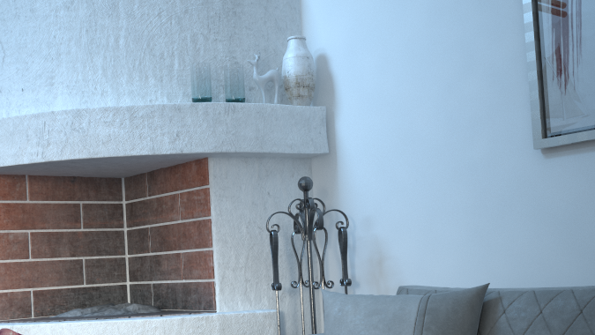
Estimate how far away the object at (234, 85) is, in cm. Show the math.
Endpoints: (234, 63), (236, 102)
Physical span ≈ 17.8 cm
Apparent span = √((236 − 234)² + (102 − 63)²) = 39 px
Focal length ≈ 780 px
Depth = focal length × physical span ÷ apparent span = 780 × 17.8 ÷ 39 = 356.0 cm
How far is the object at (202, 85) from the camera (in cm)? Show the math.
Endpoints: (200, 63), (201, 101)
Physical span ≈ 17.5 cm
Apparent span = √((201 − 200)² + (101 − 63)²) = 38 px
Depth = focal length × physical span ÷ apparent span = 780 × 17.5 ÷ 38 = 359.2 cm
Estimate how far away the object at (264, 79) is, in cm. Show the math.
Endpoints: (256, 54), (276, 103)
Physical span ≈ 24.9 cm
Apparent span = √((276 − 256)² + (103 − 54)²) = 53 px
Depth = focal length × physical span ÷ apparent span = 780 × 24.9 ÷ 53 = 366.5 cm
